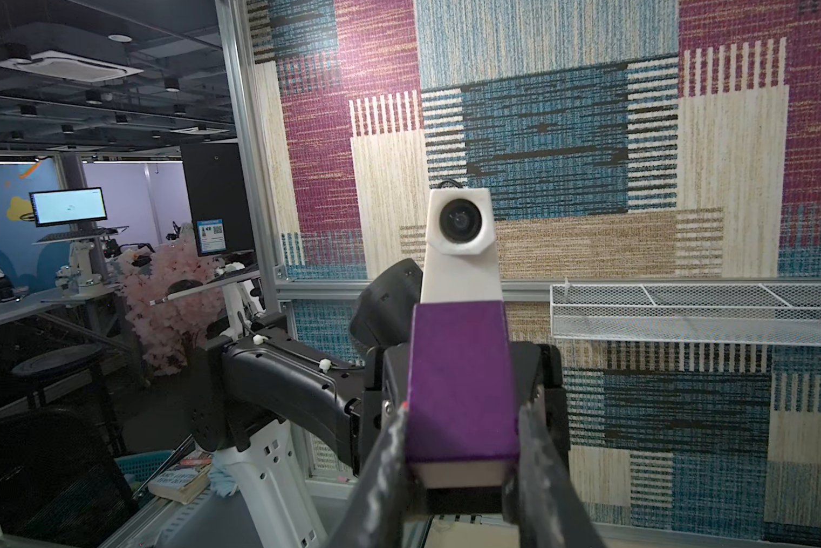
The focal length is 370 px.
Lining the jaws up with the wedge at (459, 387) requires a translation of 0.1 centimetres right and 0.9 centimetres up.
The axial distance from the jaws to the wedge at (459, 387) is 0.7 centimetres.
